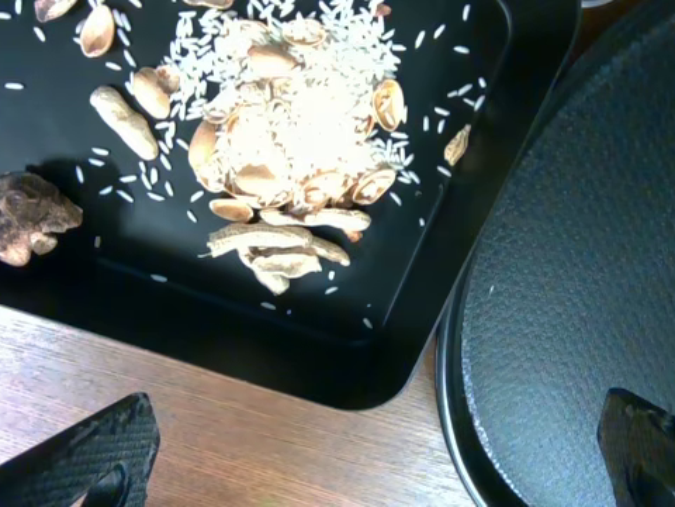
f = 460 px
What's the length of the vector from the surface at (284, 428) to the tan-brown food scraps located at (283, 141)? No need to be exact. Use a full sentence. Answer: Taking depth into account, the surface at (284, 428) and the tan-brown food scraps located at (283, 141) are 15 centimetres apart.
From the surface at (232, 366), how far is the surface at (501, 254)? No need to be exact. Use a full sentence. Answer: distance from the surface at (232, 366) to the surface at (501, 254) is roughly 13 centimetres
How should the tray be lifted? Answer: Keep it level to avoid spills
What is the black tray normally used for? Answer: Holding or baking food
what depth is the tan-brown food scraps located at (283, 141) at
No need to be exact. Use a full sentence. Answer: From where the picture was taken, the tan-brown food scraps located at (283, 141) are about 19 centimetres away.
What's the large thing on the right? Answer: It's a round black object with a textured top and a shiny rim.
